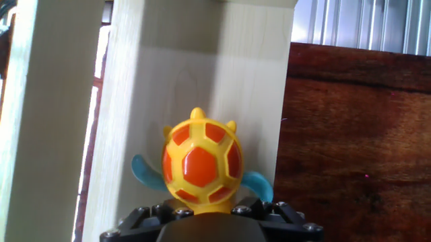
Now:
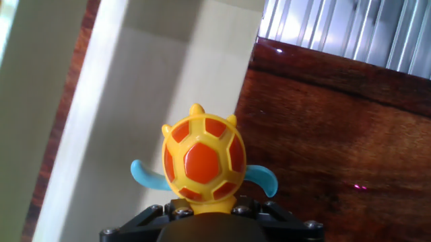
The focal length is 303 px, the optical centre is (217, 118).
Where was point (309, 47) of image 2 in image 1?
[321, 43]
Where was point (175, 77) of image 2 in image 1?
[208, 94]
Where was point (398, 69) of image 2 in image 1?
[416, 53]
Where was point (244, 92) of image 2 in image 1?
hidden
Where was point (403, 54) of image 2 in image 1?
[418, 38]
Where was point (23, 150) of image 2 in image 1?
[55, 206]
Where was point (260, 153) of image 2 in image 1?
[289, 162]
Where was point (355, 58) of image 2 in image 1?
[370, 48]
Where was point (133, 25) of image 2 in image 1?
[153, 44]
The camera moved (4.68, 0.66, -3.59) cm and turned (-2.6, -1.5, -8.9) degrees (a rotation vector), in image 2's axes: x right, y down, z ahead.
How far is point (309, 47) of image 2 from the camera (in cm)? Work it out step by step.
In image 1: (321, 43)
Lens distortion: small
With the camera's turn undone = (321, 43) rotated by (2.6, 1.5, 8.9) degrees = (343, 46)
Shift in x = 343 - 309 = 34 px
Pixels from centre = 343 - 217 = 126 px
Depth = (focal length · move right - pixels from centre · move ahead) / shift = (303 · 4.68 - 126 · (-3.59)) / 34 = (1418.04 - (-452.34)) / 34 = 1870.38 / 34 = 55.0 cm
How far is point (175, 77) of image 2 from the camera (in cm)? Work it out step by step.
In image 1: (208, 94)
Lens distortion: small
With the camera's turn undone = (208, 94) rotated by (2.6, 1.5, 8.9) degrees = (221, 80)
Shift in x = 221 - 175 = 46 px
Pixels from centre = 221 - 217 = 4 px
Depth = (focal length · move right - pixels from centre · move ahead) / shift = (303 · 4.68 - 4 · (-3.59)) / 46 = (1418.04 - (-14.36)) / 46 = 1432.4 / 46 = 31.1 cm
